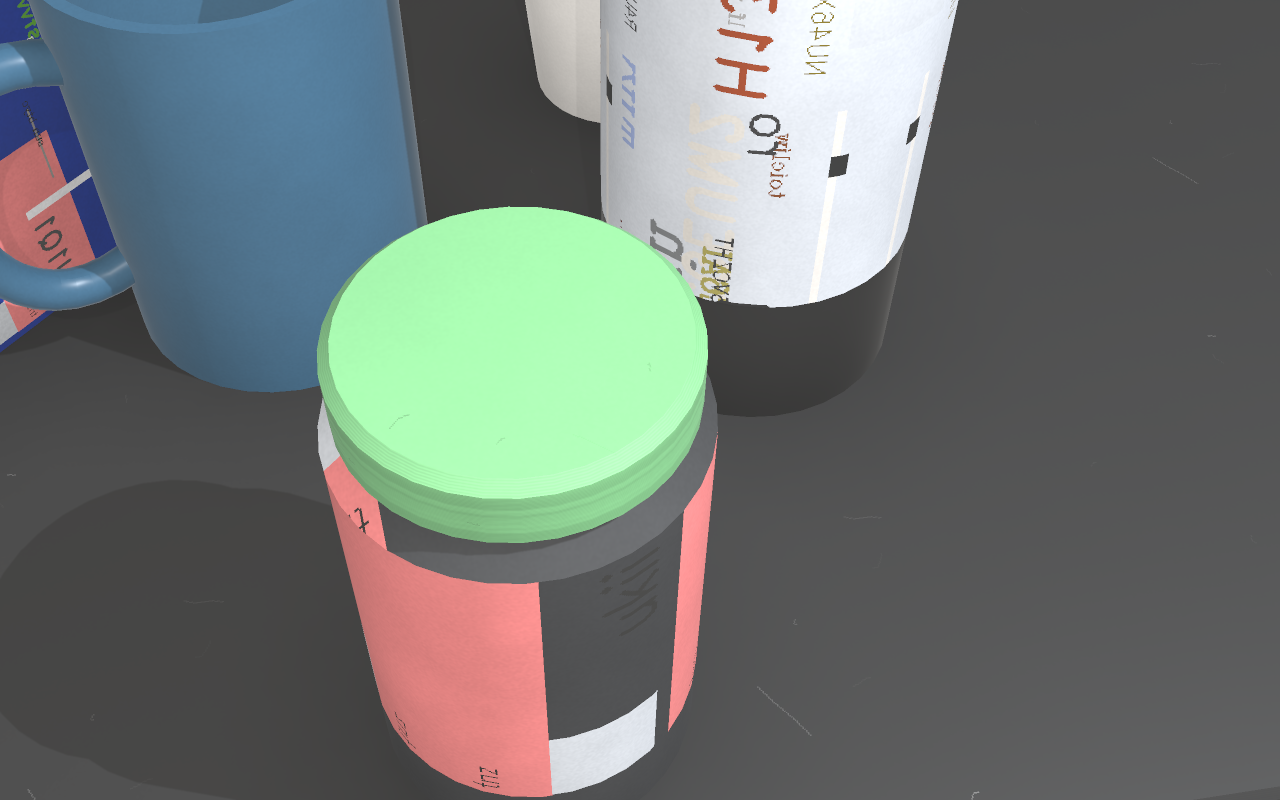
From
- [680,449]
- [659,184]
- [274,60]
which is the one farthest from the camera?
[659,184]

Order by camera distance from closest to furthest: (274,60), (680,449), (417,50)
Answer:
(680,449)
(274,60)
(417,50)

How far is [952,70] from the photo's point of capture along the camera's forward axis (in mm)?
454

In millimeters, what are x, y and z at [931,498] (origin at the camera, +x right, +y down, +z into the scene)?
(70, 24, 349)

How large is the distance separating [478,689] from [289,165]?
132 millimetres

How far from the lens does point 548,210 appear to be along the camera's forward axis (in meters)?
0.238

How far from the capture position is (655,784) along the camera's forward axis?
11.84 inches

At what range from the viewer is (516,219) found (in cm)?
23.6

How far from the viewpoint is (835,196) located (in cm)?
30.9

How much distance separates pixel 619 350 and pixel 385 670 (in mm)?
81

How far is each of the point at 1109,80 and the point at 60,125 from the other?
306 mm

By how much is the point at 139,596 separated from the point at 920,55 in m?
0.207

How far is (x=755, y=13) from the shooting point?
0.893ft

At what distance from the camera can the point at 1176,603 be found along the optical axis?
33.1 centimetres

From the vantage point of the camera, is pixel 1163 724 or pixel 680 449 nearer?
pixel 680 449

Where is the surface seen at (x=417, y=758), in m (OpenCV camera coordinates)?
(-0.043, 0.069, 0.279)

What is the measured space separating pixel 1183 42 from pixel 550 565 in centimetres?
34.2

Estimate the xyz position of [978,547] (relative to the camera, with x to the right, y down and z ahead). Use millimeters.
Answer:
(79, 35, 340)

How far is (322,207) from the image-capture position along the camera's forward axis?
1.071 ft

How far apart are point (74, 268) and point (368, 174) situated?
80 mm

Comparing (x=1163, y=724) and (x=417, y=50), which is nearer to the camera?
(x=1163, y=724)

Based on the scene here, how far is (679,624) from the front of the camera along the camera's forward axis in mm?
253

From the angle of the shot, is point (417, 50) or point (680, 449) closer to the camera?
point (680, 449)
